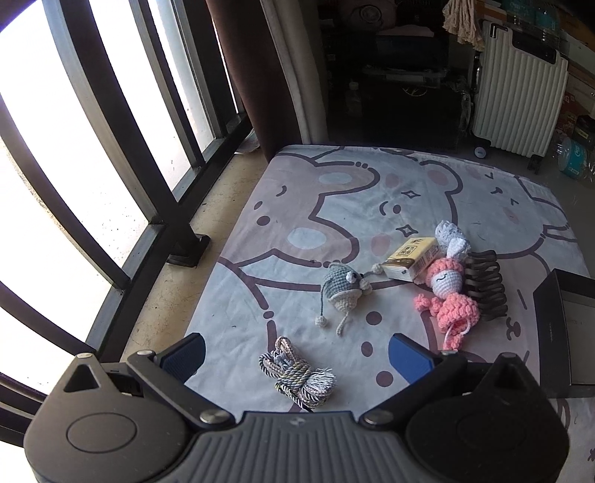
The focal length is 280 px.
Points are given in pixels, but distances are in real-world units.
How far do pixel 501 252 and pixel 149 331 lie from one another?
64.7 centimetres

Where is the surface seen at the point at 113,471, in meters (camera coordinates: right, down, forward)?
(-0.037, 0.040, 0.035)

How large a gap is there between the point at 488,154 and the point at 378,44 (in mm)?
580

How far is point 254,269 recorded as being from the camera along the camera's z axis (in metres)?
0.436

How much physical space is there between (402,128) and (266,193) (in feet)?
1.915

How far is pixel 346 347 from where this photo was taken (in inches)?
13.30

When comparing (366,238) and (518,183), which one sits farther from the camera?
(518,183)

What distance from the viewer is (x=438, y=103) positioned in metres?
0.691

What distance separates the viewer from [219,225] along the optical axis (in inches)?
23.34

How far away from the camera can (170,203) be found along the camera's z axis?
1.477 ft

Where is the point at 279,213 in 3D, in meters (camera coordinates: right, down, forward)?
(-0.031, -0.103, 0.500)

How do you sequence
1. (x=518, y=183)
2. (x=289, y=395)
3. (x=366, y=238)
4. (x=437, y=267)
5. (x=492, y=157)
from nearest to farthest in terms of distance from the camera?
(x=289, y=395), (x=437, y=267), (x=366, y=238), (x=518, y=183), (x=492, y=157)

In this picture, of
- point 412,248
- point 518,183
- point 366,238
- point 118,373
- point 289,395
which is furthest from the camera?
point 518,183

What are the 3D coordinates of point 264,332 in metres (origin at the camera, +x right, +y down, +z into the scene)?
(-0.043, 0.085, 0.370)

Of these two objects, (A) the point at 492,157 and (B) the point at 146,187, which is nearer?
(B) the point at 146,187

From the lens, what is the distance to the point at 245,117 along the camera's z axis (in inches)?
26.32

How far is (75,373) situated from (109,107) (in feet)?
1.252

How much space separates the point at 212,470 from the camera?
0.136 feet

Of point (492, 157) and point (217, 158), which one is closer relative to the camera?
point (217, 158)

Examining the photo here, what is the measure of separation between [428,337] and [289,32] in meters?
0.559

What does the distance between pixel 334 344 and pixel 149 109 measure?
19.37 inches

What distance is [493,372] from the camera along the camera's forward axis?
0.228 feet

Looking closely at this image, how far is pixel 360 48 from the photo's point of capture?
72.8cm
